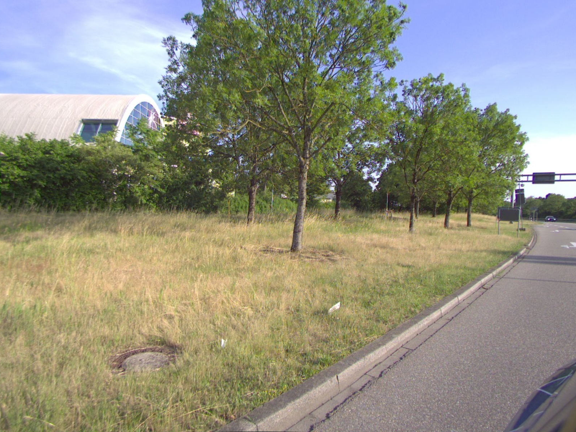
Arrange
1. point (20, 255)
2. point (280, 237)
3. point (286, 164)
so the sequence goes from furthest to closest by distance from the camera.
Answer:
point (286, 164) > point (280, 237) > point (20, 255)

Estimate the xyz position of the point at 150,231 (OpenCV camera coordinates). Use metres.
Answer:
(-5.18, 0.57, 13.05)

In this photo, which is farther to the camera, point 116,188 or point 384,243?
point 116,188

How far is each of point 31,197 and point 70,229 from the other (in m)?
11.6

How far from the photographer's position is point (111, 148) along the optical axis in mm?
26410

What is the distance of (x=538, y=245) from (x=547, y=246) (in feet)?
2.63

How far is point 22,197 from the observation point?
20.8m

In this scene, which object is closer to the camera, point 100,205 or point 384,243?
point 384,243

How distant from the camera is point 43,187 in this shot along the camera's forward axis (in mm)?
21970

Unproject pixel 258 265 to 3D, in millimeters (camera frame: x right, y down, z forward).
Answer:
(-731, 1166, 8687)

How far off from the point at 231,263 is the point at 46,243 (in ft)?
17.0

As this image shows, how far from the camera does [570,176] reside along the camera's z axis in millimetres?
49784

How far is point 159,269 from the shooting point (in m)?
7.30

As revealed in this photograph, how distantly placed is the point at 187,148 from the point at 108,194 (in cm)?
961

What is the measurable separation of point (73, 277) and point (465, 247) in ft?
42.5

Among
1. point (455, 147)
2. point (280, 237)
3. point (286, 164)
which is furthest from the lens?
point (455, 147)

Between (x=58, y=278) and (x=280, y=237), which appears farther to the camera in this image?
(x=280, y=237)

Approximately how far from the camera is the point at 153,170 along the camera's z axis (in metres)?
27.8

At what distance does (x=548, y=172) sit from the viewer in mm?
51034

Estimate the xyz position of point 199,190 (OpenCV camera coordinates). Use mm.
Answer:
(-8327, -2288, 32964)

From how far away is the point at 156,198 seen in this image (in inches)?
1160

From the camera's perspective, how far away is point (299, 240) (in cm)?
1422

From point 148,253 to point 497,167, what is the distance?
113 ft
